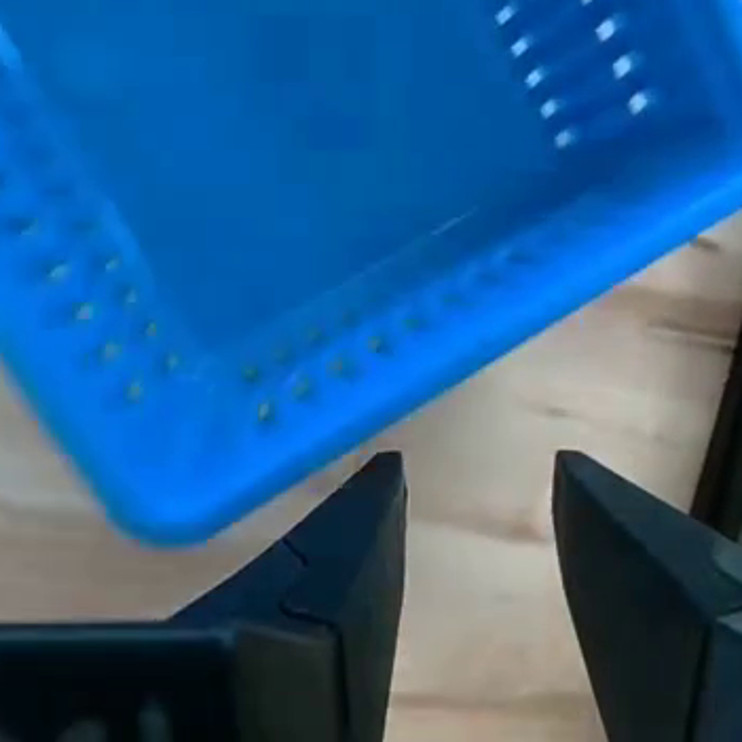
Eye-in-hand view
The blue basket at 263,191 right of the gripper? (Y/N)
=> N
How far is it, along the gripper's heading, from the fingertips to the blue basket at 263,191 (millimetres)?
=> 66
